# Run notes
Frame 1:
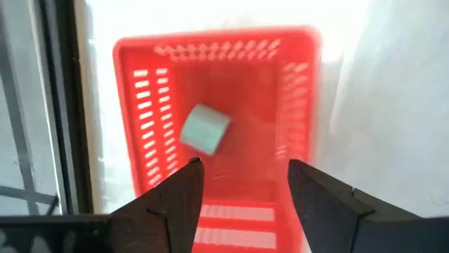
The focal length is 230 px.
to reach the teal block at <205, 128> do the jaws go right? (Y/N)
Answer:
N
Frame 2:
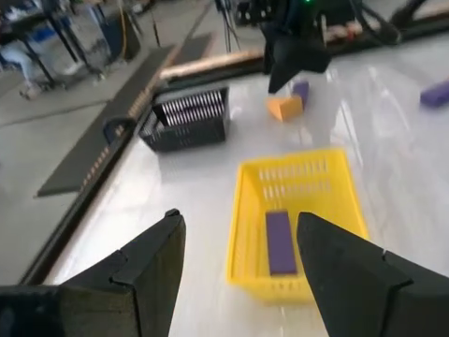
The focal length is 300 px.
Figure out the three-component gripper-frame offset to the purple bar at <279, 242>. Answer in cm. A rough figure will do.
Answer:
right: 5 cm, down: 12 cm, forward: 17 cm
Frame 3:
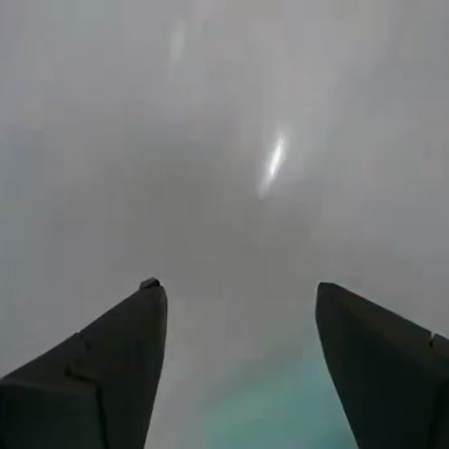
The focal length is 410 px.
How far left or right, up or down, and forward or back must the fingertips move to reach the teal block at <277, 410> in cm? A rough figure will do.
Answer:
right: 2 cm, down: 8 cm, forward: 5 cm
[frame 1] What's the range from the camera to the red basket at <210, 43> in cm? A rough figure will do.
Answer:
approximately 12 cm
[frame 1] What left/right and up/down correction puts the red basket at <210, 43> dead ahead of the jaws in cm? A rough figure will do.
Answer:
left: 2 cm, up: 6 cm
